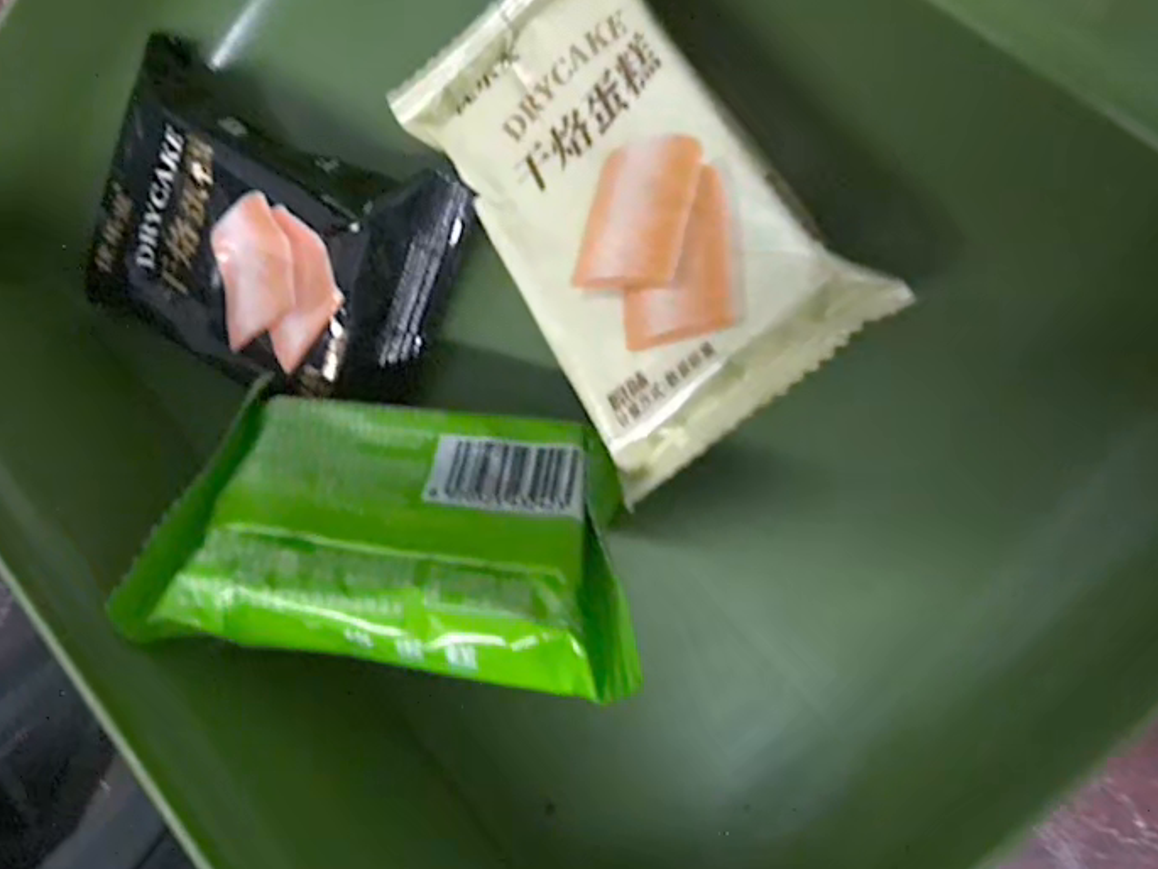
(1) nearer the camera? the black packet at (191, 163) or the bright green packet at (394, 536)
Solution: the bright green packet
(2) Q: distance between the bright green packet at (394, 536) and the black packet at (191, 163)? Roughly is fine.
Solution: ~3 in
